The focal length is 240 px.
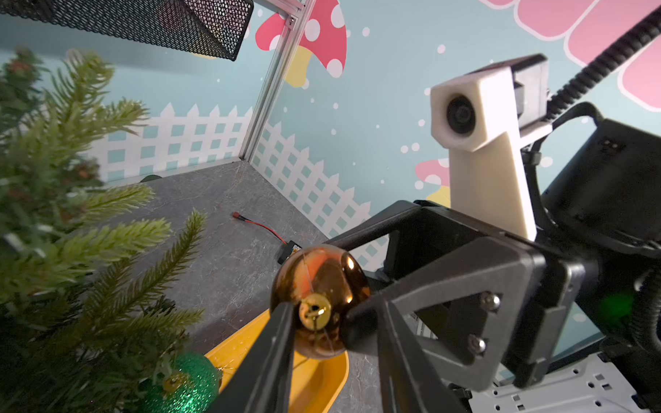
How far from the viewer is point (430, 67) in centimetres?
54.3

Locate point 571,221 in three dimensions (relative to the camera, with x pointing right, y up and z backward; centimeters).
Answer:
(14.7, -0.9, -14.7)

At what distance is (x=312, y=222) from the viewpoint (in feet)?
2.687

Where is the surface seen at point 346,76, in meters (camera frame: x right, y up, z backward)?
(0.044, 0.318, -0.633)

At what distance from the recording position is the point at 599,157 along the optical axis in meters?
0.137

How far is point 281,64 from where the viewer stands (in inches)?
26.87

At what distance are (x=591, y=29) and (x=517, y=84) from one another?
0.534m

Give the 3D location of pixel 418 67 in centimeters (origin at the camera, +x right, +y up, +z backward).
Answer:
(20.3, 29.9, -55.3)

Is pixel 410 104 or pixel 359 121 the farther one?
pixel 359 121

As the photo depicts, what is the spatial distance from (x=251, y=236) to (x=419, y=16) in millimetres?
605

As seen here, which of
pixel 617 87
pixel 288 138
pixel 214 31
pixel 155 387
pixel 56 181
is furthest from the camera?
pixel 288 138

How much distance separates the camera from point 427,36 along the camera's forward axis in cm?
53.0

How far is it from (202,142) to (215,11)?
394 mm

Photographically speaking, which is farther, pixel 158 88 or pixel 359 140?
pixel 359 140

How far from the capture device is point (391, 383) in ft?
0.210

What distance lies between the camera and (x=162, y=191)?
555mm

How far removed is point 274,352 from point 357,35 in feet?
2.239

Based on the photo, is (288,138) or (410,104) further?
(288,138)

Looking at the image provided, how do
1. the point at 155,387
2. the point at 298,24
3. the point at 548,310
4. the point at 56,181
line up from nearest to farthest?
the point at 56,181
the point at 548,310
the point at 155,387
the point at 298,24

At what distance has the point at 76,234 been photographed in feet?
0.365

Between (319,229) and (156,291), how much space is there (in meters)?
0.628

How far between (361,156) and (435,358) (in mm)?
599

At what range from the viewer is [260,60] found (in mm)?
648
